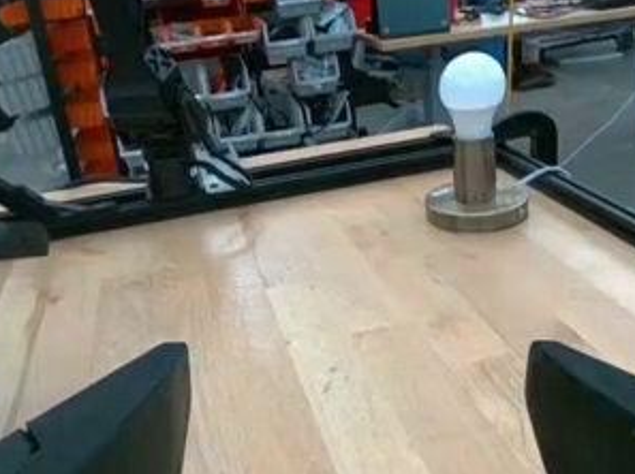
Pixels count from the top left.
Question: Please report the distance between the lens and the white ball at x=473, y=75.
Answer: 0.609 meters

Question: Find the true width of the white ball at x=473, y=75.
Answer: 0.058 meters

